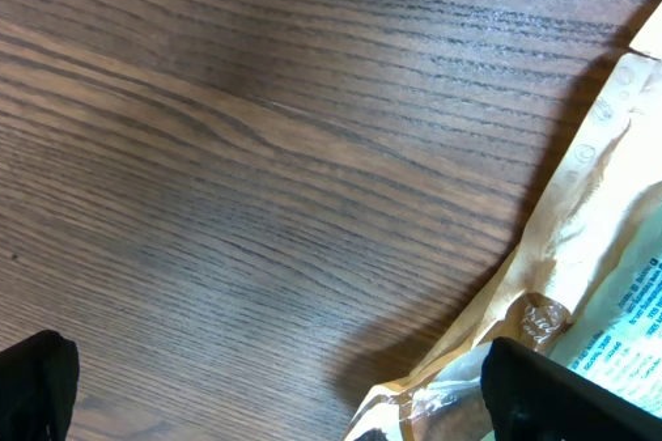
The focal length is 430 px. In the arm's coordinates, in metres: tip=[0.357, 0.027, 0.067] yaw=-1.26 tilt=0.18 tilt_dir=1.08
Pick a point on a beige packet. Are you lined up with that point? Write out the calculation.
Beige packet: at (627, 164)
Spot straight below the gripper: (297, 233)
Offset right in the image ~ 0.100 m
Offset up in the image ~ 0.035 m
Image right, in the arm's axes = (cos(yaw), sin(yaw)) = (cos(-1.26), sin(-1.26)) = (0.306, -0.952)
Image up, in the arm's axes = (-sin(yaw), cos(yaw)) = (0.952, 0.306)
Move = offset right * image right + offset up * image up = 0.100 * (0.306, -0.952) + 0.035 * (0.952, 0.306) = (0.064, -0.084) m
New position = tip + move = (0.357, 0.027) + (0.064, -0.084) = (0.421, -0.057) m
Length of the move = sqrt(0.064**2 + (-0.084)**2) = 0.106 m
Lined up (within 0.02 m)? 0.106 >= 0.02, so no
